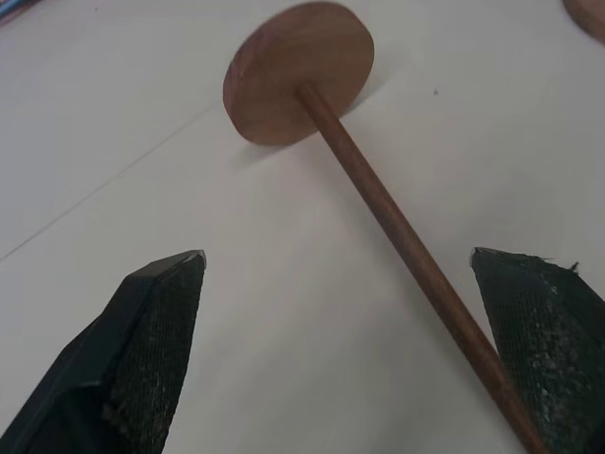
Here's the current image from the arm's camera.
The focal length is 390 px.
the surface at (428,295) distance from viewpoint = 0.166 m.
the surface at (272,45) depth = 0.185 m.
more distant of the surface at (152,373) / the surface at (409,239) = The surface at (409,239).
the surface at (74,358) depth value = 0.060 m.
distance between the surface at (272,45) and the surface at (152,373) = 0.162 m.
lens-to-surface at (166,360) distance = 0.076 m.
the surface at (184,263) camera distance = 0.088 m.
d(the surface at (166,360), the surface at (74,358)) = 0.019 m.
